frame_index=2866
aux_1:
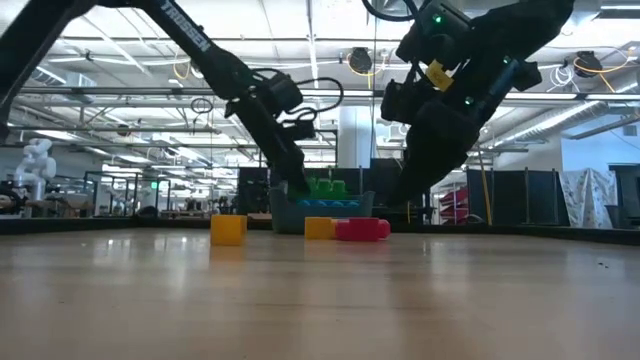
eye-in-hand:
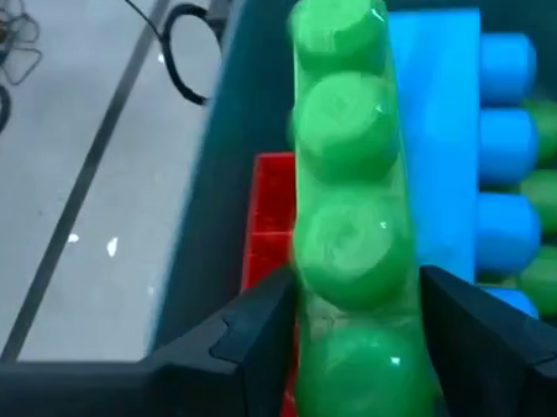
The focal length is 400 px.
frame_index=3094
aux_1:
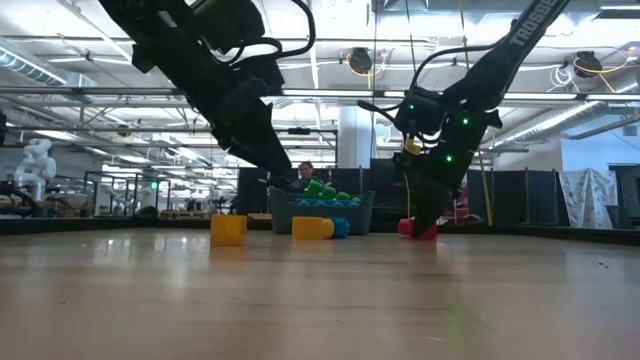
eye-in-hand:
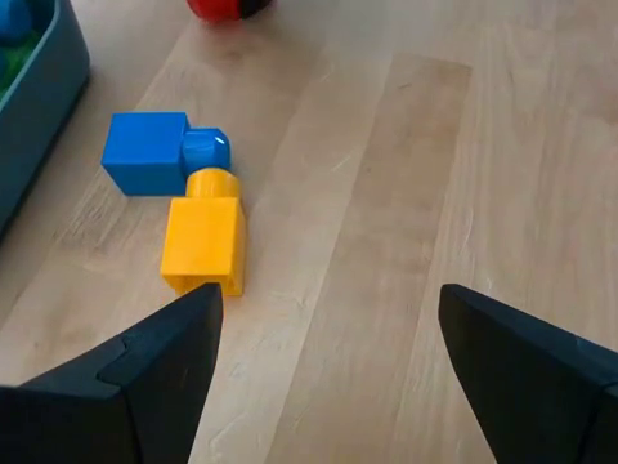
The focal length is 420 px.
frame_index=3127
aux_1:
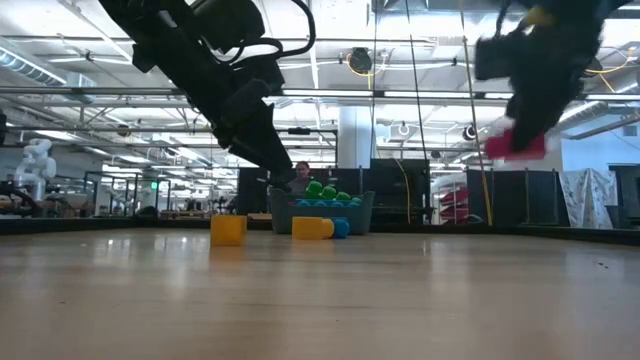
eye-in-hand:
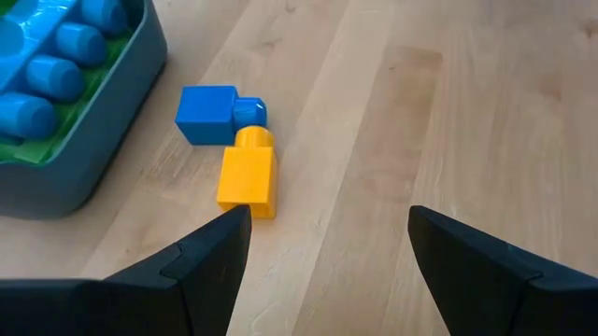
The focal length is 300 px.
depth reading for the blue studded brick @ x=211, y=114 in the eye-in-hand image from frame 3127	21 centimeters
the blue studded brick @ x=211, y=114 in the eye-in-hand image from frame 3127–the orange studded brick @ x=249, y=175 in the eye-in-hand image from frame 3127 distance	5 centimeters
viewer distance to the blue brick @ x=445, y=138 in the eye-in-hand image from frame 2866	12 centimeters
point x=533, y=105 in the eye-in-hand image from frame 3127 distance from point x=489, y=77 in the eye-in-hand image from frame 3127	4 centimeters
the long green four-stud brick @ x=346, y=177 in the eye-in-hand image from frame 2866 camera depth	9 centimeters
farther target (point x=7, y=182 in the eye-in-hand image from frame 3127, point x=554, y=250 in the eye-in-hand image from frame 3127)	point x=554, y=250 in the eye-in-hand image from frame 3127
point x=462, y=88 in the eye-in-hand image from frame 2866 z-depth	12 centimeters
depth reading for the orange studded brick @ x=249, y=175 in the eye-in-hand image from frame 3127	19 centimeters
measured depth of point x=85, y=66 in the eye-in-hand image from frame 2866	175 centimeters
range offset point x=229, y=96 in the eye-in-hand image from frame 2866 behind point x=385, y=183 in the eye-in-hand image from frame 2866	5 centimeters
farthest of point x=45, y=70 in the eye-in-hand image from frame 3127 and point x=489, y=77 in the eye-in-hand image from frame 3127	point x=489, y=77 in the eye-in-hand image from frame 3127
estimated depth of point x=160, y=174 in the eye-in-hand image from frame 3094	21 centimeters
